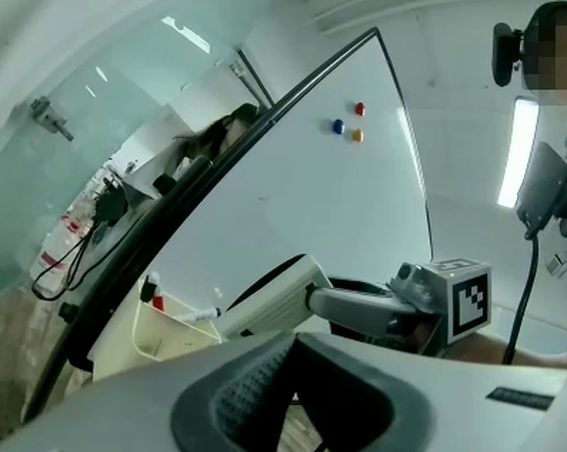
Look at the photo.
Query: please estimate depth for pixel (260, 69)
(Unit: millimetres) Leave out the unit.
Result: 1618
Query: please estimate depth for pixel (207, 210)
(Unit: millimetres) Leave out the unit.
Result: 274
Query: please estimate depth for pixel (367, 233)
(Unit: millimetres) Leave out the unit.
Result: 533
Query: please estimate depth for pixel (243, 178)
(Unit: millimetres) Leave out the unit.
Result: 297
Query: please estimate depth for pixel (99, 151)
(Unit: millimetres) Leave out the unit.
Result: 977
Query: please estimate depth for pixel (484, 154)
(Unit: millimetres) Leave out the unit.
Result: 1970
